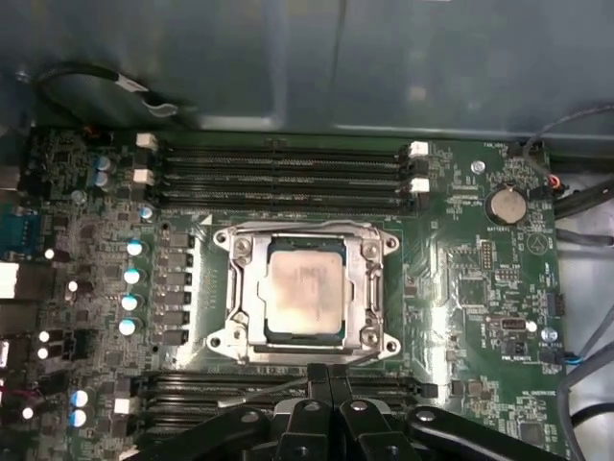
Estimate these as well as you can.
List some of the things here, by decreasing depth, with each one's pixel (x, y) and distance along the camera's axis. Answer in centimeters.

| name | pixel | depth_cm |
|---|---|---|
| black cable | [591, 240] | 22.8 |
| black cable | [583, 201] | 22.8 |
| black RAM slot | [297, 154] | 21.7 |
| black RAM slot | [338, 171] | 21.5 |
| black RAM slot | [237, 181] | 21.3 |
| black RAM slot | [300, 202] | 21.3 |
| black RAM slot | [382, 191] | 21.3 |
| green motherboard | [471, 296] | 20.9 |
| black cable | [584, 414] | 20.5 |
| black cable | [537, 167] | 20.5 |
| silver CPU processor | [298, 293] | 19.9 |
| black RAM slot | [247, 380] | 19.8 |
| black cable | [152, 100] | 19.6 |
| black RAM slot | [209, 401] | 19.5 |
| black RAM slot | [163, 419] | 19.2 |
| black cable | [603, 356] | 17.1 |

